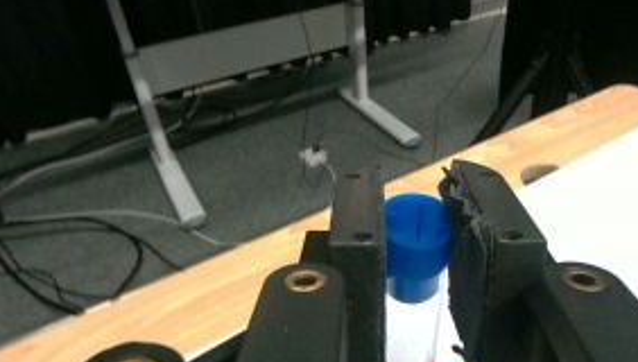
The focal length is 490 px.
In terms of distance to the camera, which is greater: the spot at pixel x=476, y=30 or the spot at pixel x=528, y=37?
spot at pixel x=476, y=30

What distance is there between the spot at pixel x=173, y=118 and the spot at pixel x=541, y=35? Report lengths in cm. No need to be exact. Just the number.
132

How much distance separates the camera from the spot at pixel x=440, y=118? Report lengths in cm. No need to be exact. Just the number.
177

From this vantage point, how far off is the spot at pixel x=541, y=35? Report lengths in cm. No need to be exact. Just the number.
140

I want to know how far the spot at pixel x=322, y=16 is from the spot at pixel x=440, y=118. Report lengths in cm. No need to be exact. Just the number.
55

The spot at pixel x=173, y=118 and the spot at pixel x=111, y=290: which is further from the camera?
spot at pixel x=173, y=118

